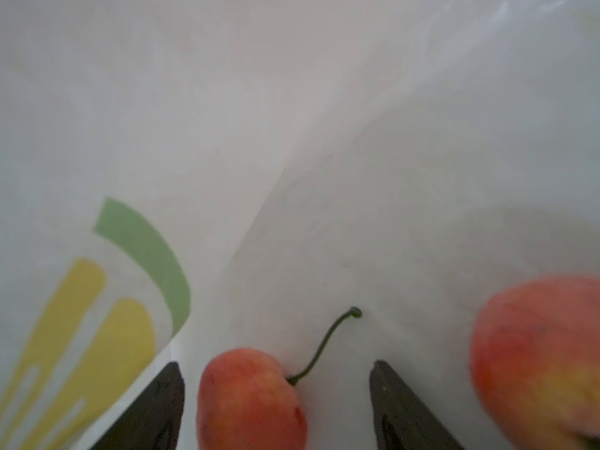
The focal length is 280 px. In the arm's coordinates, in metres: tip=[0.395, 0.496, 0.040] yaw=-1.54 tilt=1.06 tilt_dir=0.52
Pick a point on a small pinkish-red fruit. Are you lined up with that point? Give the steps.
Small pinkish-red fruit: pixel (251, 409)
Going straight down, the gripper lands at: (318, 373)
Error right in the image: about -0.011 m
Error up in the image: about -0.010 m
Image right, in the arm's axes = (cos(yaw), sin(yaw)) = (cos(-1.54), sin(-1.54)) = (0.031, -1.000)
Image up, in the arm's axes = (-sin(yaw), cos(yaw)) = (1.000, 0.031)
Move = error right * image right + error up * image up = -0.011 * (0.031, -1.000) + (-0.010) * (1.000, 0.031) = (-0.010, 0.011) m
New position = tip + move = (0.395, 0.496) + (-0.010, 0.011) = (0.385, 0.507) m
Distance to move = sqrt((-0.010)^2 + 0.011^2) = 0.015 m
Lined up (within 0.02 m)? 0.015 < 0.02, so yes
